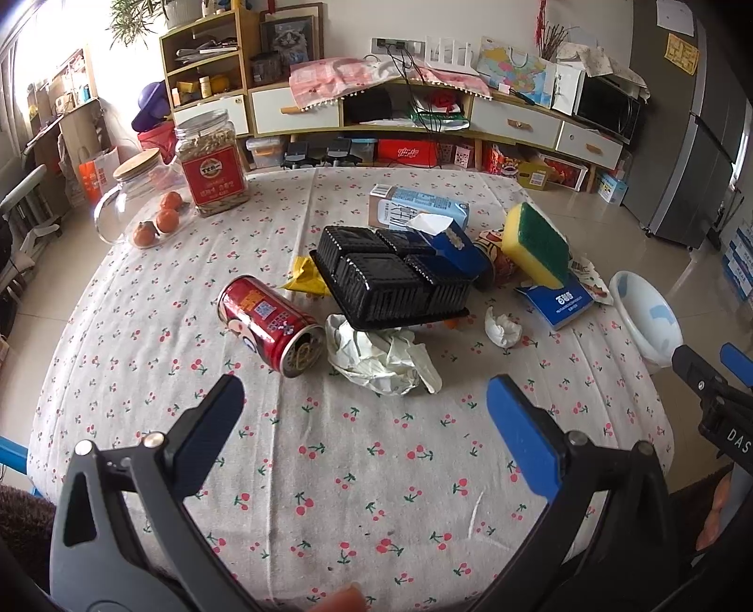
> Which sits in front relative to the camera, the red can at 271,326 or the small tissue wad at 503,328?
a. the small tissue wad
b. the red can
b. the red can
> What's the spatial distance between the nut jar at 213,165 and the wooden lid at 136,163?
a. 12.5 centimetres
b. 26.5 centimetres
a. 12.5 centimetres
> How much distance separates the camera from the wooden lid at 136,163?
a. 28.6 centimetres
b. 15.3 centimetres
a. 28.6 centimetres
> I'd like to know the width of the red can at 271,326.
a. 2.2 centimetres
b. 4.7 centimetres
b. 4.7 centimetres
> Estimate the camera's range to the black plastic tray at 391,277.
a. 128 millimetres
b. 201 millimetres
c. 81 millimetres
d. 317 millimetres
b. 201 millimetres
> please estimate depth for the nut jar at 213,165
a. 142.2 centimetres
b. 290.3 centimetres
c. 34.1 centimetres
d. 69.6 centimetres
c. 34.1 centimetres
